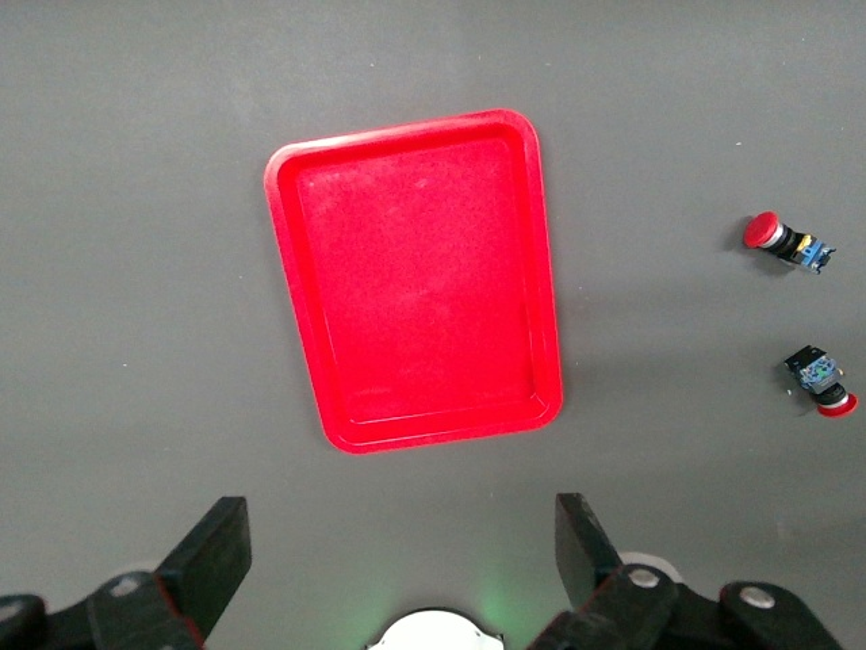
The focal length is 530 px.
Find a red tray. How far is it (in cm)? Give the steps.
Location: (410, 226)
Endpoints: (395, 126), (447, 440)
Apparent size = √((447 − 395)² + (440 − 126)²) = 318 px
True size ≈ 33.2 cm
Distance = focal length × true size / apparent size = 530 × 33.2 / 318 = 55.3 cm
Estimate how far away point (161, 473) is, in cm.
62.3
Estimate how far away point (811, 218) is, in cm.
54.6
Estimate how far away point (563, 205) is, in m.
0.538
